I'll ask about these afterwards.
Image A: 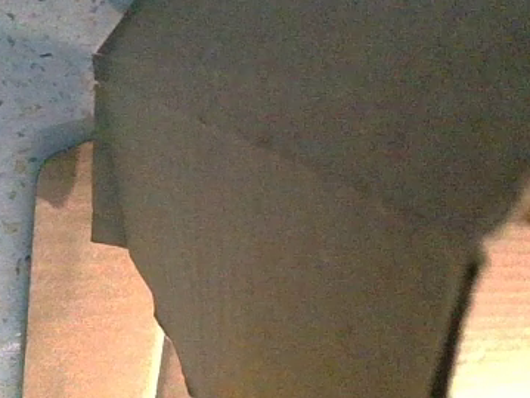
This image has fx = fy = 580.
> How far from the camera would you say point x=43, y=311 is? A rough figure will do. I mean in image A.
about 185 millimeters
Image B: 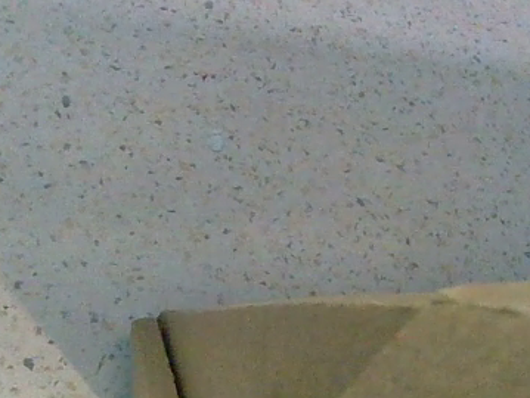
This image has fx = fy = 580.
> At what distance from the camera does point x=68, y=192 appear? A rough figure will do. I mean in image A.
about 177 millimeters
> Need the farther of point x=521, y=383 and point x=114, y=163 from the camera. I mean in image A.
point x=521, y=383
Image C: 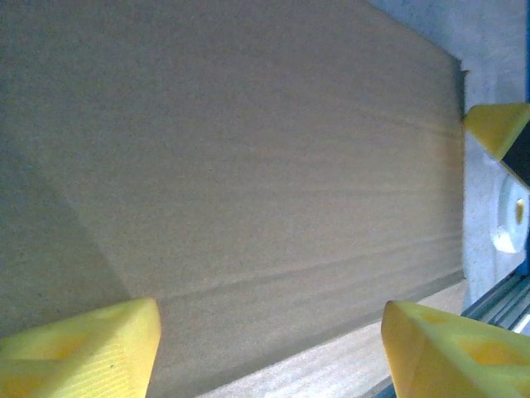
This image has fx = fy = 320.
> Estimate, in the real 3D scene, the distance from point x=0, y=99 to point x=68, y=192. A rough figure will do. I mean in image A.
about 33 millimeters
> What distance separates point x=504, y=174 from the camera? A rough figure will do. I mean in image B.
about 304 millimeters
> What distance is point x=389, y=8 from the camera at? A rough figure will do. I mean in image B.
about 316 millimeters
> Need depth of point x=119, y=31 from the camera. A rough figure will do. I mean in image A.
about 161 millimeters
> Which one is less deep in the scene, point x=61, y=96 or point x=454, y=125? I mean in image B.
point x=61, y=96
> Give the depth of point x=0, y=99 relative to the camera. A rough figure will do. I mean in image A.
about 164 millimeters
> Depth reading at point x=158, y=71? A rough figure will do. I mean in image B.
about 258 millimeters
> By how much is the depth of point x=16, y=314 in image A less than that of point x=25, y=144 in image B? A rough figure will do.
43 millimeters
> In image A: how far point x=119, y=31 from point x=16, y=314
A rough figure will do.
about 96 millimeters
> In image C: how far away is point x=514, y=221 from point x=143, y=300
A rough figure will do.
about 565 millimeters
